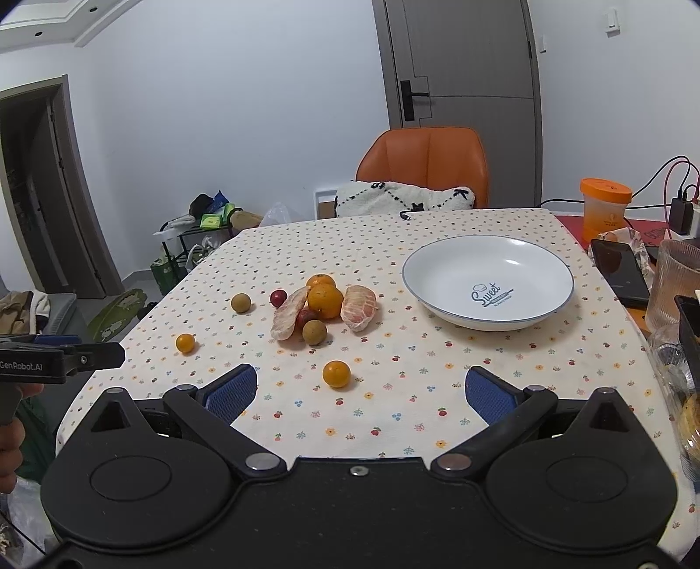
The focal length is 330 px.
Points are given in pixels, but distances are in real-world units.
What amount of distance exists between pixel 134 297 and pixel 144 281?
0.797 ft

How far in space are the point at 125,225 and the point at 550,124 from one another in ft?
10.40

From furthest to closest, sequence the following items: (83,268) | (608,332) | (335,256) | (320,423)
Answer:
(83,268) → (335,256) → (608,332) → (320,423)

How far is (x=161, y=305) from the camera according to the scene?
47.9 cm

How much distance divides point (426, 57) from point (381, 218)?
1.38 meters

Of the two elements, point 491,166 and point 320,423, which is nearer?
point 320,423

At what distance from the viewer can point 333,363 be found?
29.2 cm

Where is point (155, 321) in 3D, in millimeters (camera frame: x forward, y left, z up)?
(435, 316, -50)

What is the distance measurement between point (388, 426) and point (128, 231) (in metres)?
2.90

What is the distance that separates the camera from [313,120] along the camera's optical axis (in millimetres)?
1712

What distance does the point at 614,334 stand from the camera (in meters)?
0.27

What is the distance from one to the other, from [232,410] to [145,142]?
8.438 ft

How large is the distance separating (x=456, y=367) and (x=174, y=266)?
7.650ft

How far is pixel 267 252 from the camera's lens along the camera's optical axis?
60.6cm

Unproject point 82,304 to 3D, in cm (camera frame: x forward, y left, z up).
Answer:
(233.9, 270.5, -14.5)

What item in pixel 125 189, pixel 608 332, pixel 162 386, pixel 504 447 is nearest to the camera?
pixel 504 447

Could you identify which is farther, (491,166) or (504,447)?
(491,166)

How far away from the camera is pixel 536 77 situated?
135.5cm

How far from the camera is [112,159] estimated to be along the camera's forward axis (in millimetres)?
1928

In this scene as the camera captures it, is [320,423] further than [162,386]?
No

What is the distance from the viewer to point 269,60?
153.1 cm

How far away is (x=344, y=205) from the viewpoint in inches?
42.58

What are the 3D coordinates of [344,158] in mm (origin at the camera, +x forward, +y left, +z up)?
(1810, 86, 769)
